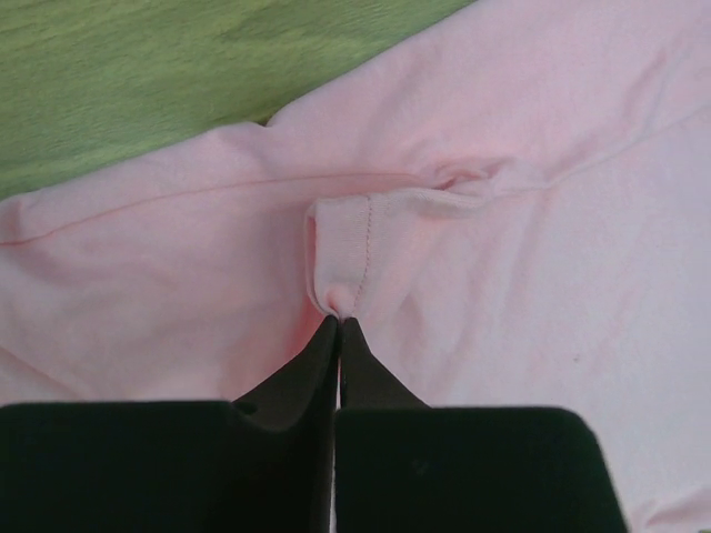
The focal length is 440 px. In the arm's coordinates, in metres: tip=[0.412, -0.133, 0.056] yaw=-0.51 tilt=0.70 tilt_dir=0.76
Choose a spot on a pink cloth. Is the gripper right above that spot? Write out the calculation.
Pink cloth: at (492, 194)
Spot straight below the gripper: (328, 299)
Error right in the picture ≈ 0.075 m
Error up in the picture ≈ 0.040 m
Picture right, in the arm's axes = (cos(yaw), sin(yaw)) = (cos(-0.51), sin(-0.51)) = (0.873, -0.488)
Picture up, in the arm's axes = (-sin(yaw), cos(yaw)) = (0.488, 0.873)
Move = error right × picture right + error up × picture up = 0.075 × (0.873, -0.488) + 0.040 × (0.488, 0.873) = (0.085, -0.002) m
Target = tip + move = (0.412, -0.133) + (0.085, -0.002) = (0.497, -0.135) m
Length of the move = √(0.085² + (-0.002)²) = 0.085 m
Lined up (within 0.02 m)? 0.085 ≥ 0.02, so no
